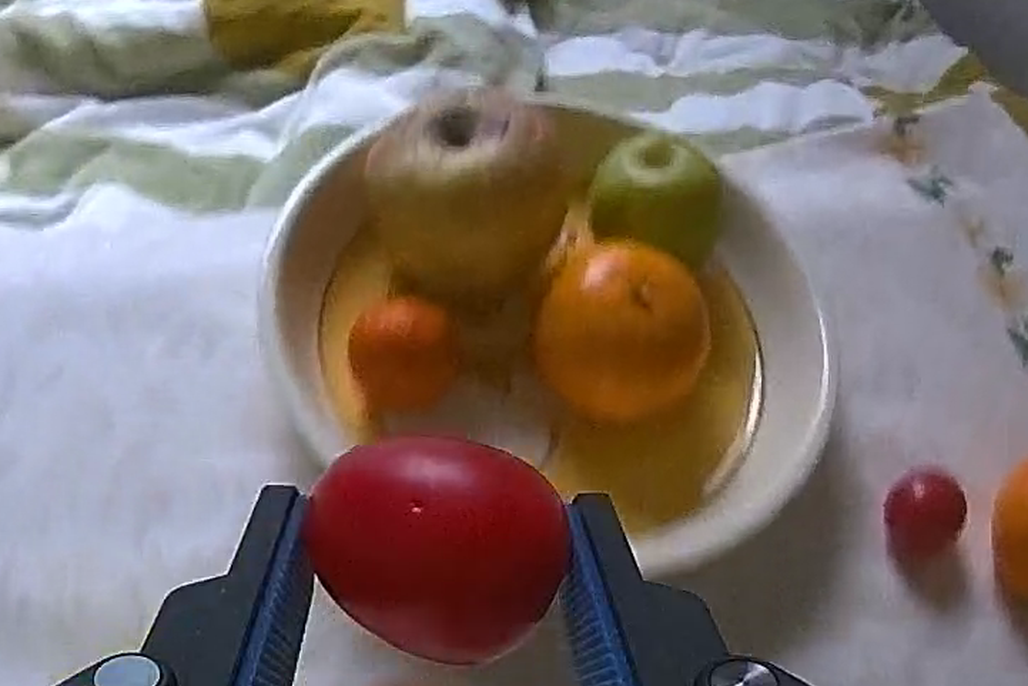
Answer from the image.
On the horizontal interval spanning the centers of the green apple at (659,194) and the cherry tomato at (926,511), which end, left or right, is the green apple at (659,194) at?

left

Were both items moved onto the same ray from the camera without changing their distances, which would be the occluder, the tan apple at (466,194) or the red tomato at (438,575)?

the red tomato

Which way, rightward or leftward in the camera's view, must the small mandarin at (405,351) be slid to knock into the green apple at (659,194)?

rightward

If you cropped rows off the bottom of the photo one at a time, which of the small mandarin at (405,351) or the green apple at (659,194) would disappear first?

the small mandarin

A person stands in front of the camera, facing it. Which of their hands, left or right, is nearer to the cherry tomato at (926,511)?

left

